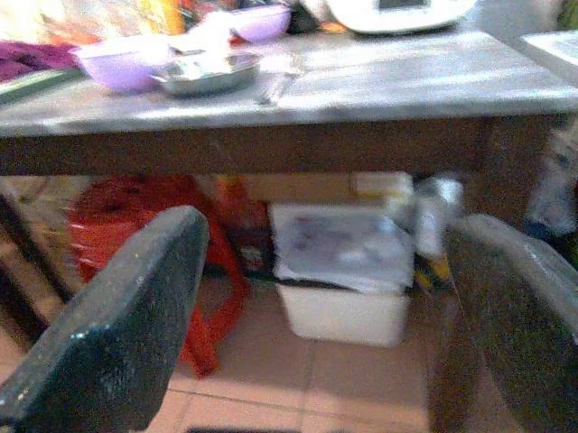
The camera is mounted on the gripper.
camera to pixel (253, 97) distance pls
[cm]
Pixel (253, 97) sits about 43.3 centimeters away.
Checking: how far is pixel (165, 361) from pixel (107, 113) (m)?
~0.458 meters
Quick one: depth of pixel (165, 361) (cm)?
7.3 centimeters from the camera.
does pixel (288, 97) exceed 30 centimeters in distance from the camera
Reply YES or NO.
YES
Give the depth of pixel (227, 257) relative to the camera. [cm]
About 103.3 centimeters from the camera.
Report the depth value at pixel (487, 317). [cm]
Depth: 8.1 centimeters.
